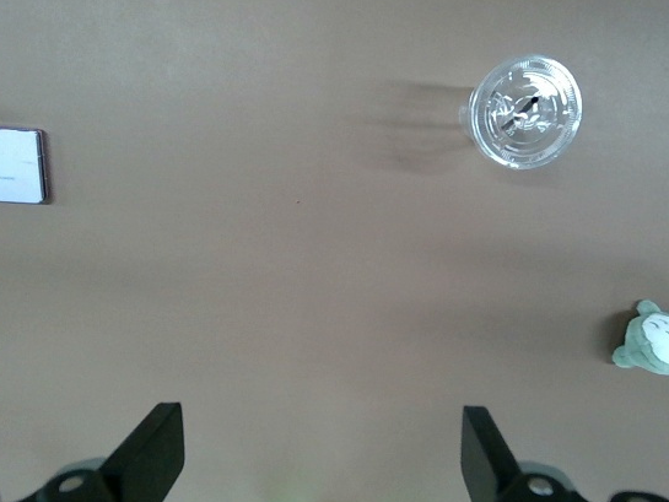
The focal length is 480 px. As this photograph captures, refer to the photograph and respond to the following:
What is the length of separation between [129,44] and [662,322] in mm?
710

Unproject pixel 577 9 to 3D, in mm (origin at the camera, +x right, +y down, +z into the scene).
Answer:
(272, -271, 511)

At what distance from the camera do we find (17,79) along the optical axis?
1.826ft

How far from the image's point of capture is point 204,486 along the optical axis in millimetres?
698

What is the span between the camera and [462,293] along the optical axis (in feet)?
1.985

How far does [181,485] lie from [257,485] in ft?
0.362

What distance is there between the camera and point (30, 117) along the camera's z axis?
1.861 feet

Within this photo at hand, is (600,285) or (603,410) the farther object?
(603,410)

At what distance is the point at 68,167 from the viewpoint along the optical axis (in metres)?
0.582

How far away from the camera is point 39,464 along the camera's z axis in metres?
0.697

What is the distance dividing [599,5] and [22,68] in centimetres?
65.7

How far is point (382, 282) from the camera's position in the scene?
1.985ft

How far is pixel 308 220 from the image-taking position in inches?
23.11

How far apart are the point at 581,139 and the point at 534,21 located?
5.77 inches

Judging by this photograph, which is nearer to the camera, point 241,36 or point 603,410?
point 241,36

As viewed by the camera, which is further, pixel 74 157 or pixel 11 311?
pixel 11 311

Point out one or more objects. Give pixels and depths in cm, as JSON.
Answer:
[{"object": "phone", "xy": [9, 166], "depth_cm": 56.6}]

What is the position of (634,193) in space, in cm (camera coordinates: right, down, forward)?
(36.9, -7.1, 56.2)
